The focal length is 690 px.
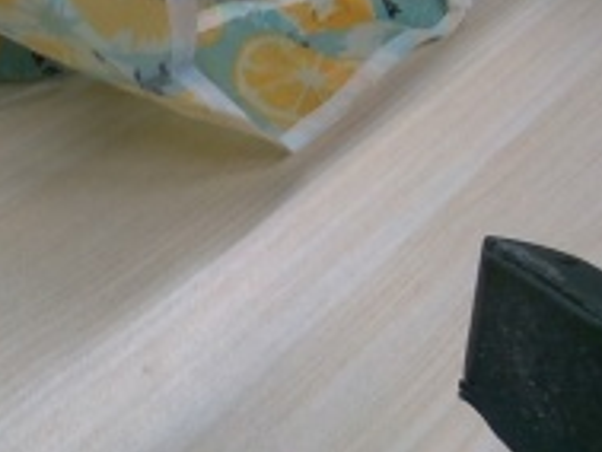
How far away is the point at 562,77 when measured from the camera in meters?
0.265

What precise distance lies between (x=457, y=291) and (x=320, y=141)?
60 mm

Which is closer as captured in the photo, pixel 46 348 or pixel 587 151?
pixel 46 348

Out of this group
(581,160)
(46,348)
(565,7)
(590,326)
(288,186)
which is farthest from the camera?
(565,7)

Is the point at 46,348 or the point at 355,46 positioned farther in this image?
the point at 355,46

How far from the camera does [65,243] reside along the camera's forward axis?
17.3cm

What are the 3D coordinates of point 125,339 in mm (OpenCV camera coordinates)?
(-42, 27, 160)

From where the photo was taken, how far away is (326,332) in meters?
0.175

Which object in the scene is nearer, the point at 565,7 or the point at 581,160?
the point at 581,160

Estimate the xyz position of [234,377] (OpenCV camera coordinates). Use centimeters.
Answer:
(-1.6, 3.5, 16.1)

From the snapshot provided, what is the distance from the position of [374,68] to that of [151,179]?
0.276 feet

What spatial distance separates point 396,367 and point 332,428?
24 millimetres

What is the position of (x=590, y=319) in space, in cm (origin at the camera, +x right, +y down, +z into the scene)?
(3.0, 1.0, 8.2)

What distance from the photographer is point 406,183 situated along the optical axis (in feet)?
0.706

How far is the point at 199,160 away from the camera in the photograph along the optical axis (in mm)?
202

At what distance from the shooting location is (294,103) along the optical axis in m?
0.213

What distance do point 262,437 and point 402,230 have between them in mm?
76

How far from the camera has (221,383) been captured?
0.523ft

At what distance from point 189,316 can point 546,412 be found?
0.317 ft

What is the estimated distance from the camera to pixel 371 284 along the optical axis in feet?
0.616

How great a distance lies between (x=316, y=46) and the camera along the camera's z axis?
235mm

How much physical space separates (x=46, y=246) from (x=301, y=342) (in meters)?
0.069

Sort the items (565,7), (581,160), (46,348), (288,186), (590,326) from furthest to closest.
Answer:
(565,7) → (581,160) → (288,186) → (46,348) → (590,326)
